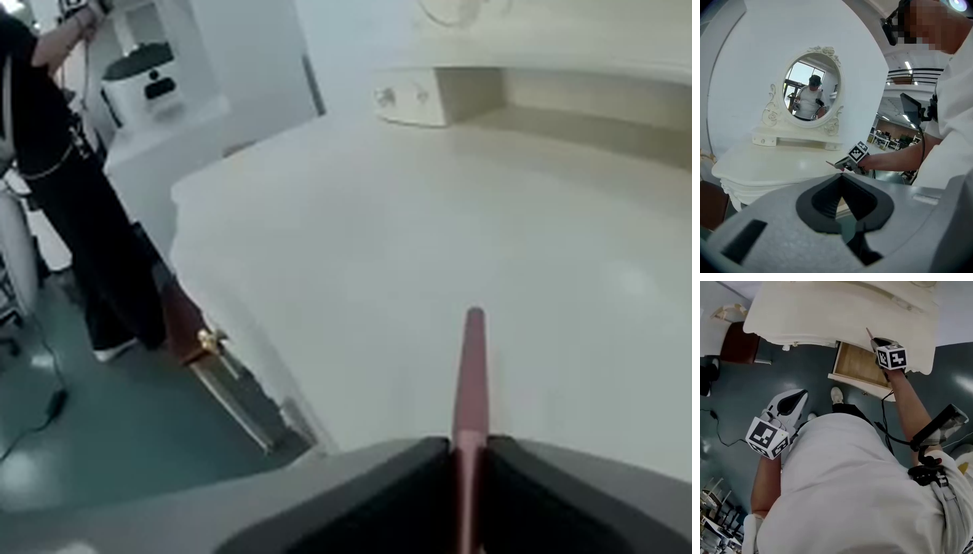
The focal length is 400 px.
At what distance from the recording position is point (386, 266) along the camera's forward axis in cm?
28.1

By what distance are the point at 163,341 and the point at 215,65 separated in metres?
1.07

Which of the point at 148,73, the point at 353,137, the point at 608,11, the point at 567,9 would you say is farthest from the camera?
the point at 148,73

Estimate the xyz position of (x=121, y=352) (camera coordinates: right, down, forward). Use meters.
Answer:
(-0.990, 0.324, 1.767)

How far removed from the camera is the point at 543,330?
18.8 centimetres

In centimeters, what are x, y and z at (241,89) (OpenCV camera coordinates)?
(-30.9, -51.0, 109.2)

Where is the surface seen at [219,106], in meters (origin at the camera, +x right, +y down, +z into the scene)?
(-0.402, -0.510, 1.210)

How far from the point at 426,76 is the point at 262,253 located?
0.913 ft

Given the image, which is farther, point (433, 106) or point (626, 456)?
point (433, 106)

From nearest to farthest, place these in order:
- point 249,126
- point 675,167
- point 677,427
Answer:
point 677,427, point 675,167, point 249,126

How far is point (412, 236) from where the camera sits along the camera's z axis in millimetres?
299

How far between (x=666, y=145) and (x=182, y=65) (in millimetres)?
1813

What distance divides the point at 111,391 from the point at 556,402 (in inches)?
71.52

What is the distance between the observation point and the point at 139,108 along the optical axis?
2142mm

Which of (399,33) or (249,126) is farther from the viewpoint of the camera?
(249,126)

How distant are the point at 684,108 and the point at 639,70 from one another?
0.13m

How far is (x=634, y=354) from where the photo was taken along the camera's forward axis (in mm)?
154

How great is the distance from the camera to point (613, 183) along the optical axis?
0.26m

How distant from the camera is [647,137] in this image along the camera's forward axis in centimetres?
29.7

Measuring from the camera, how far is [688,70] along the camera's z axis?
0.18 m

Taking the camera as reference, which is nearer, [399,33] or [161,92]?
[399,33]

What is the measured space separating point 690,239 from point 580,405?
14.4 centimetres

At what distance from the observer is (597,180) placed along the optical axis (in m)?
0.27
